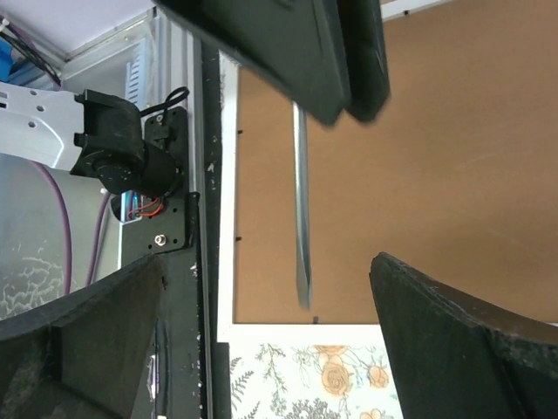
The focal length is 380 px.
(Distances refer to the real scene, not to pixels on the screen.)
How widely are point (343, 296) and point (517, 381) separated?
293 mm

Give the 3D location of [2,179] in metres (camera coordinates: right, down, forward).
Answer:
(-0.512, -0.056, 0.677)

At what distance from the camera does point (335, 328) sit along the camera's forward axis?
350 millimetres

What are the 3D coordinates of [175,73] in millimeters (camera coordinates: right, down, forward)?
(-150, -196, 542)

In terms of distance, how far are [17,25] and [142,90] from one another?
26.4cm

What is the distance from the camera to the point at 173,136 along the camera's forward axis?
0.51 metres

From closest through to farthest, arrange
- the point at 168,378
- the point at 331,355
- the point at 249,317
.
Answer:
the point at 331,355
the point at 249,317
the point at 168,378

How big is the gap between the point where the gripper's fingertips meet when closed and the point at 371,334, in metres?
0.23

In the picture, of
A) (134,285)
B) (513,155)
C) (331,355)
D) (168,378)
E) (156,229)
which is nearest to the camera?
(134,285)

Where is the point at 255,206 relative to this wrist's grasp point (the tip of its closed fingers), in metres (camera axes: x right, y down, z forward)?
(-0.021, -0.023, 0.267)

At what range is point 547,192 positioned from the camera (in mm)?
303

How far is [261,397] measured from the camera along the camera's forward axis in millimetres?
377

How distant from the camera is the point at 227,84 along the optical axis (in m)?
0.48

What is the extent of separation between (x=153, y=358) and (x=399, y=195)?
1.094ft

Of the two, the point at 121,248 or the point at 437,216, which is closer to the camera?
the point at 437,216

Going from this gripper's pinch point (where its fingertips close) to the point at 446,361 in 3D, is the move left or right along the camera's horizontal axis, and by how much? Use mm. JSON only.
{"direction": "right", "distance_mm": 43}

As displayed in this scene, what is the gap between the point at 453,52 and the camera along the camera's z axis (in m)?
0.36

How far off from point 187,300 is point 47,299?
0.842 ft

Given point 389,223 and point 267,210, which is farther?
point 267,210

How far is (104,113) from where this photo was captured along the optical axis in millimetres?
381

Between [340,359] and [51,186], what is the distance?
0.53 meters

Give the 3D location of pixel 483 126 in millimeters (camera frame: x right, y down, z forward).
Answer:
(179, -73, 335)

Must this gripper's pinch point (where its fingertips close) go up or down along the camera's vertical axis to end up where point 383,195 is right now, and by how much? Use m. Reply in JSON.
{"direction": "up", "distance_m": 0.033}

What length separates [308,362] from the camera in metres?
0.37

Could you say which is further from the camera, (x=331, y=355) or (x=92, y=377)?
(x=331, y=355)

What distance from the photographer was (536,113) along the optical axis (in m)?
0.32
